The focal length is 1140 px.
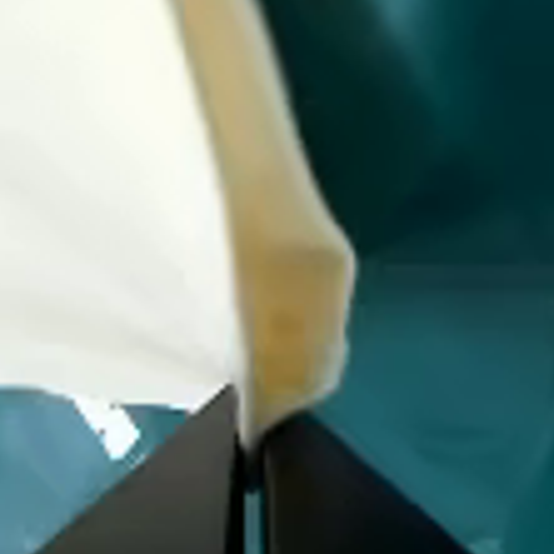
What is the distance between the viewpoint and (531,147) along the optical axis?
0.145m

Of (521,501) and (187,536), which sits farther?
(521,501)

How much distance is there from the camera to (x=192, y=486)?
0.420 ft

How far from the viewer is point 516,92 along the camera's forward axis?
140 millimetres

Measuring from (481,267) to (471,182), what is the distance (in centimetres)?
1.6

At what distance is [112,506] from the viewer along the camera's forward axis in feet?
0.410

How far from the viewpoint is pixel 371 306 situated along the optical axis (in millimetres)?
175

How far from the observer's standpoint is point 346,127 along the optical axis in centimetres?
15.1

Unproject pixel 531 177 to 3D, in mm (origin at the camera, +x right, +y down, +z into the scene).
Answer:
(32, -13, 149)

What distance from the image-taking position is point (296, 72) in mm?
147

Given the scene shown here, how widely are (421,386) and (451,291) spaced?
0.024m

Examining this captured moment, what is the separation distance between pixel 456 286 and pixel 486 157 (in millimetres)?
25

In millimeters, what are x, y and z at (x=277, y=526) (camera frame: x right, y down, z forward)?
(0, 27, 123)

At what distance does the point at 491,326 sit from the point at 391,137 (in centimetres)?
3.7

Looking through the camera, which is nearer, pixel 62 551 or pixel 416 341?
pixel 62 551

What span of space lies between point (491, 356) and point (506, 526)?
0.151 feet

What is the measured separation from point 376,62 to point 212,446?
5.2 centimetres

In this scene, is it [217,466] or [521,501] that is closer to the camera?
[217,466]

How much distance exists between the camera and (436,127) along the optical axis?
0.483ft

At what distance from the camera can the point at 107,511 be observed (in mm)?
121

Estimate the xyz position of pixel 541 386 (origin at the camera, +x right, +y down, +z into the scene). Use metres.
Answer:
(0.040, 0.017, 0.178)
